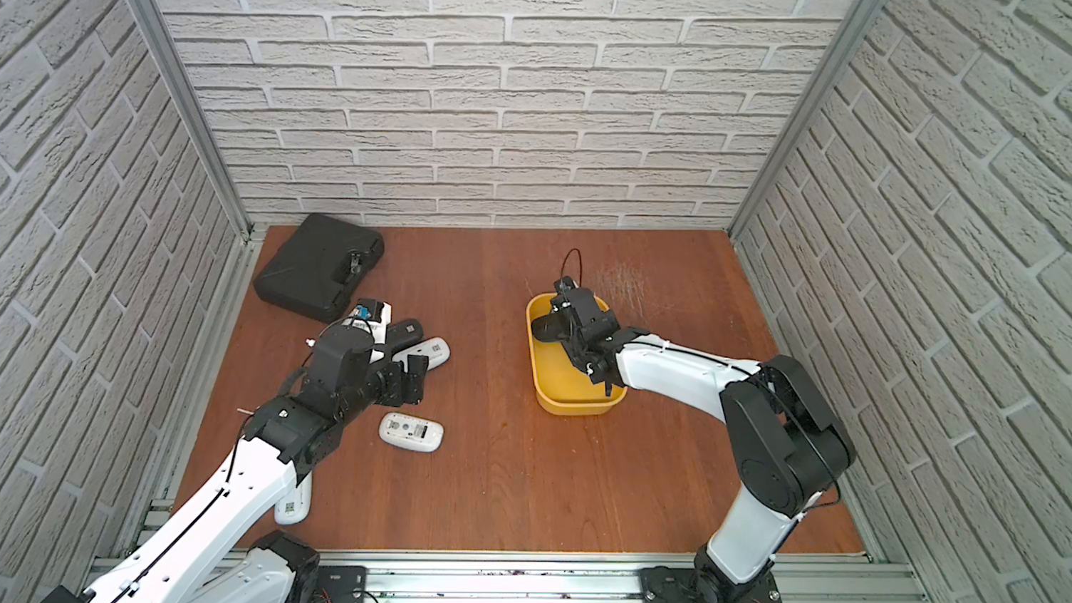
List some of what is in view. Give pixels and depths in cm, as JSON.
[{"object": "black carrying case", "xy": [313, 273], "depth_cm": 107.0}, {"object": "white mouse", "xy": [294, 507], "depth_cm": 81.3}]
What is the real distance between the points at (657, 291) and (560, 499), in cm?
50.7
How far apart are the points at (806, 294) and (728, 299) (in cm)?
14.2
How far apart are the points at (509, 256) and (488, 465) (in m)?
0.48
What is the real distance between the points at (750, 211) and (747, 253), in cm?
11.2
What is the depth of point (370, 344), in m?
0.60
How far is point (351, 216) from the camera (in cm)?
124.8
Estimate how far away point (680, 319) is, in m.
1.08
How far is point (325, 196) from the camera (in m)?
1.20
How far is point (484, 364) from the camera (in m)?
1.00
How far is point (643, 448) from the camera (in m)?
0.90
